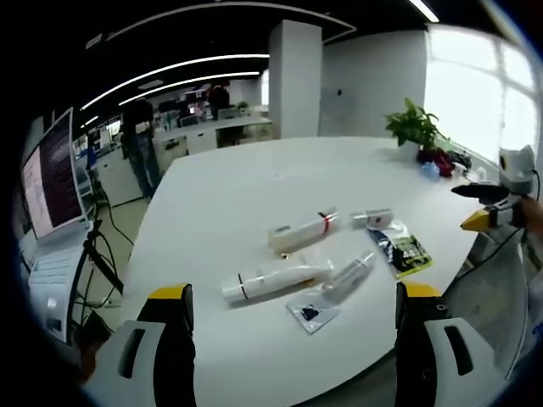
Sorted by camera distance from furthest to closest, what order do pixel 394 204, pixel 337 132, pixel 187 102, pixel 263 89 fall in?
pixel 263 89, pixel 187 102, pixel 337 132, pixel 394 204

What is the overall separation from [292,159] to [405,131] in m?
0.652

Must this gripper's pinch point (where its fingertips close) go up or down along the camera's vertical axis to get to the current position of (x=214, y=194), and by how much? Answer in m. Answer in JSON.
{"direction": "up", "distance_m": 0.097}

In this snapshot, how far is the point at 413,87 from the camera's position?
1.515 metres

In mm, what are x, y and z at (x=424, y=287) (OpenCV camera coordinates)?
(82, 48, 78)

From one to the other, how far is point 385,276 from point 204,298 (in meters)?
0.321

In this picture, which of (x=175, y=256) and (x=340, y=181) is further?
(x=340, y=181)

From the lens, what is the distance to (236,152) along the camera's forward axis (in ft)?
3.049

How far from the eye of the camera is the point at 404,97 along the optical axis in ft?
5.549

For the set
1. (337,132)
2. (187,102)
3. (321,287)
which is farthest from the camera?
(187,102)

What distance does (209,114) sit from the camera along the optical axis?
3.554m

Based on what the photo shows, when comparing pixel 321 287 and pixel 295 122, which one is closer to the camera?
pixel 321 287

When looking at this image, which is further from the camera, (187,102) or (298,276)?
(187,102)

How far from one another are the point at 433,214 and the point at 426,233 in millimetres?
126

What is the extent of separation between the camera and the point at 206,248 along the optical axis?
34.9 cm

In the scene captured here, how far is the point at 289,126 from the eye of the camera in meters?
2.639

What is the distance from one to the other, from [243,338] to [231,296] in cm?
7.0

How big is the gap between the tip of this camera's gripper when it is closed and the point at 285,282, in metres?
0.156

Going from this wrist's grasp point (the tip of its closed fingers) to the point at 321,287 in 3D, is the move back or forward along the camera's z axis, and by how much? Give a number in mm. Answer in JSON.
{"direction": "forward", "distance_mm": 132}

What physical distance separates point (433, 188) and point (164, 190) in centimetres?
111.2

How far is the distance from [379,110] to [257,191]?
99.97 inches

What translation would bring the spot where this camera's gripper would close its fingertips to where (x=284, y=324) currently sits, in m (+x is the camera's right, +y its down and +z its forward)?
(-0.004, 0.117, 0.099)

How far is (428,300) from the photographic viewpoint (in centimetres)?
6.5

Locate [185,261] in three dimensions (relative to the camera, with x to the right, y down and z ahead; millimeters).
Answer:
(-212, 107, 313)

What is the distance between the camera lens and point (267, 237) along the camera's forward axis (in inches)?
13.55

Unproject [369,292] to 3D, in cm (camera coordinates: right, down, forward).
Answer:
(13.6, 14.0, 26.1)

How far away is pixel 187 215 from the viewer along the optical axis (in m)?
0.443
